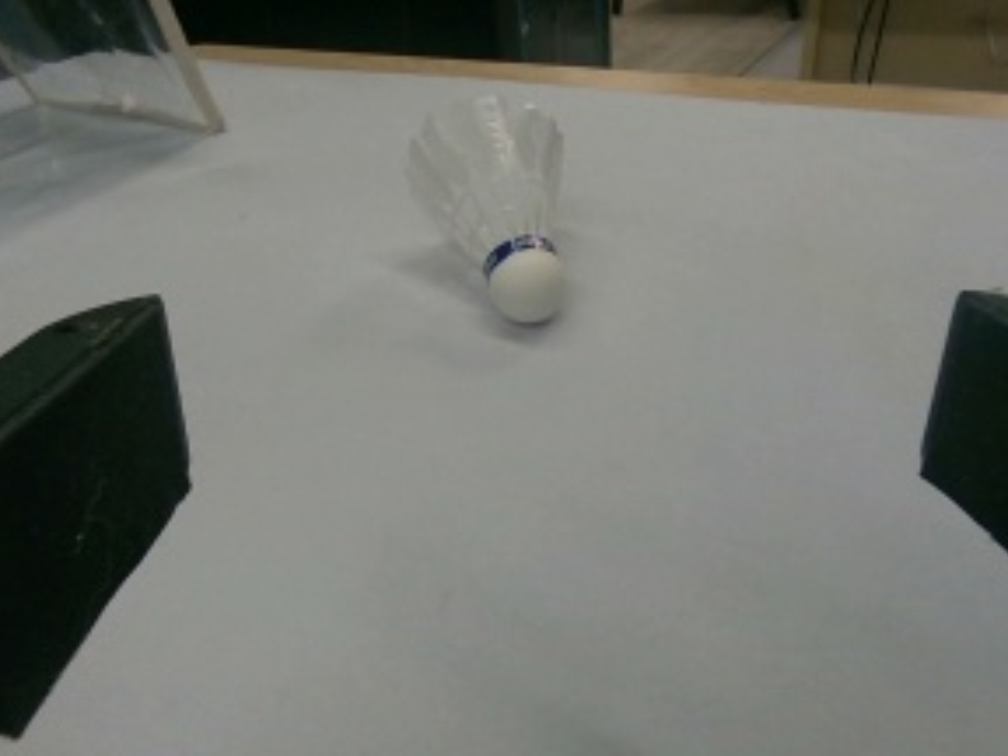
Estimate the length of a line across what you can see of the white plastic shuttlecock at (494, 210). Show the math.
True span ≈ 4.5 cm
Opposite edges: (428, 210), (554, 210)
Span in the image = 554 − 428 = 126 px
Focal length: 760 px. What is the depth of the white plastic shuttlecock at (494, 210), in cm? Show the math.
Depth = focal length × true span / span in the image = 760 × 4.5 / 126 = 27.1 cm
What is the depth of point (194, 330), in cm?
28.0
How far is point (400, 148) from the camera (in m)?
0.41
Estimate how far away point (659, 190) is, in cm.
33.3
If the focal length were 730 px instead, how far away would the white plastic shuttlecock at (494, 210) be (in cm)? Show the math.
Depth = focal length × true span / span in the image = 730 × 4.5 / 126 = 26.1 cm
